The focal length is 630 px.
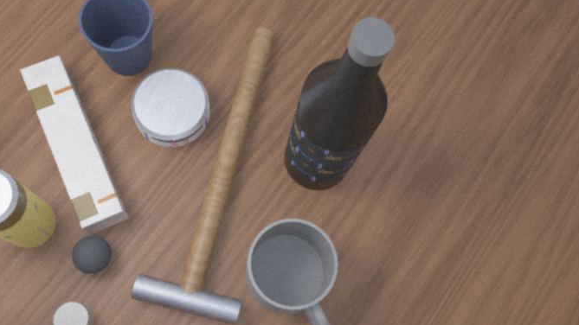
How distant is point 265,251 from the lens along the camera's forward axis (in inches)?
27.00

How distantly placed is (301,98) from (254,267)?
8.78 inches

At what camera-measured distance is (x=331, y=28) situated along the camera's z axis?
77.3 centimetres

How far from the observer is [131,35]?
74.2 centimetres

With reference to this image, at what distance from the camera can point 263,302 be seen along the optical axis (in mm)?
626

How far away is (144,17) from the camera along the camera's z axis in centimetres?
69.2

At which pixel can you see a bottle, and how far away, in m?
(339, 109), 0.510 m

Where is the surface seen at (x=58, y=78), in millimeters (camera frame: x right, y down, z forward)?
(-251, -91, 681)

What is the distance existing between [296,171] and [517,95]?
0.985 feet

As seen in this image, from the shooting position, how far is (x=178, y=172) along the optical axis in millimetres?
706

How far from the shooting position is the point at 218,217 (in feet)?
2.208

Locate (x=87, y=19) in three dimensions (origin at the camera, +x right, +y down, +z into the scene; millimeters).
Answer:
(-215, -153, 669)

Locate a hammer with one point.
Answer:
(214, 206)

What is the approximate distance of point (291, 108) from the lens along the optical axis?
739 mm

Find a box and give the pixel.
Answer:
(73,145)

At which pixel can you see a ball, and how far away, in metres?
(91, 254), 0.634 metres

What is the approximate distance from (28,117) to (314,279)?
1.206ft

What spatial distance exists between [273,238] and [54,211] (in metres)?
0.240
